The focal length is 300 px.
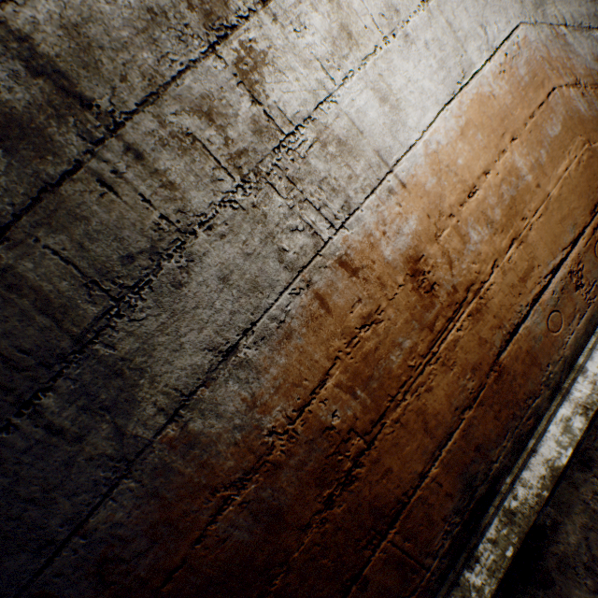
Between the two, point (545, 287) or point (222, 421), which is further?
point (545, 287)

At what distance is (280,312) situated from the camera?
103cm

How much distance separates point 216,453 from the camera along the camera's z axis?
984 millimetres

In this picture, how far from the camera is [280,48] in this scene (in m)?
0.98

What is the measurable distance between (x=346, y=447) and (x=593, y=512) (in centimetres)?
114

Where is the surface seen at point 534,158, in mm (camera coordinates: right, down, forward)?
(1107, -660, 1402)

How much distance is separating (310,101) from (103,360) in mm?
1068

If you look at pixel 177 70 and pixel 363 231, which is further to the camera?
pixel 363 231

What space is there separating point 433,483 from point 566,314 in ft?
3.58

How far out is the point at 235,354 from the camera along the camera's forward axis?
990mm

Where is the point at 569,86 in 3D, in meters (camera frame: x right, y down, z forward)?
(1.32, -1.04, 1.46)

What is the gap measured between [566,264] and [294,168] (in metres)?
1.48

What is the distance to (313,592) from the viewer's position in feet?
3.69

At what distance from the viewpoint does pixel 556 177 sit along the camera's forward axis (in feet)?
4.78

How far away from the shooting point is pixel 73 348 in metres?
0.84

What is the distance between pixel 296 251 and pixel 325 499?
93 cm

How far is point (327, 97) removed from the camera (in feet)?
3.46

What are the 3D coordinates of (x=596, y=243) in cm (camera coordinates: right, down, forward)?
(157, -29, 158)

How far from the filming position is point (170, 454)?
938 mm

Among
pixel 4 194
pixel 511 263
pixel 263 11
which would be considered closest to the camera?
pixel 4 194

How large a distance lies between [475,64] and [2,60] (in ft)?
5.27

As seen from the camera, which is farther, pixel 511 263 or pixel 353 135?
pixel 511 263

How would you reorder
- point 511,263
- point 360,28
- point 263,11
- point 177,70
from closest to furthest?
point 177,70, point 263,11, point 360,28, point 511,263
